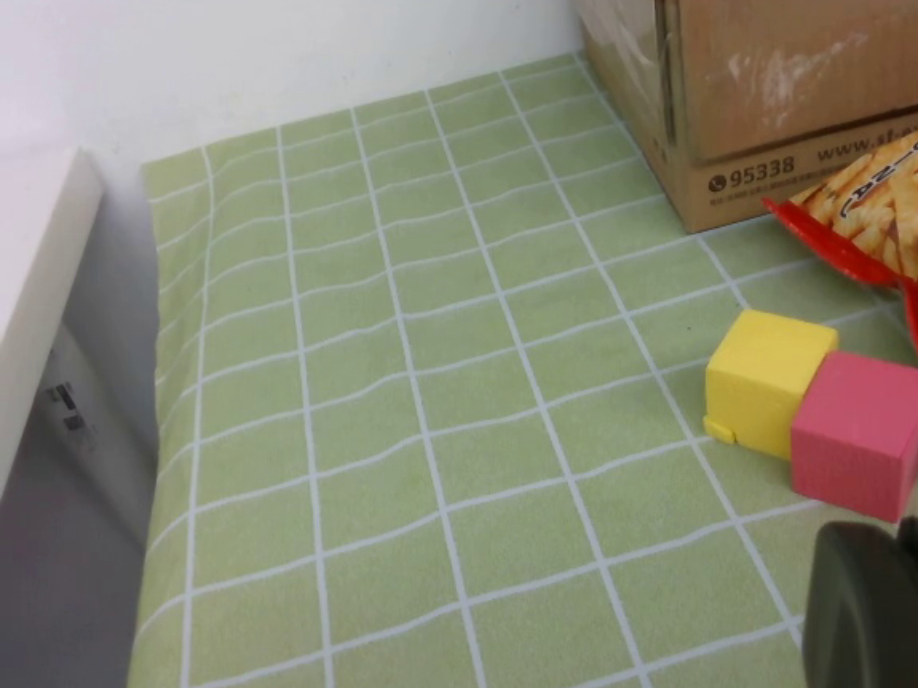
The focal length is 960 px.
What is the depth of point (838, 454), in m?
0.31
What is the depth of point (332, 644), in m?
0.33
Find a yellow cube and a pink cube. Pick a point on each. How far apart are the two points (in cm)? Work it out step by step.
Yellow cube: at (760, 371), depth ≈ 33.2 cm
Pink cube: at (859, 430), depth ≈ 30.4 cm
Gap in the image plane ≈ 3.0 cm
Depth gap = 33.2 - 30.4 = 2.8 cm
Distance = √(gap in the image plane² + depth gap²) = √(3.0² + 2.8²) = 4.1 cm
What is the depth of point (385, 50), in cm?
60.7
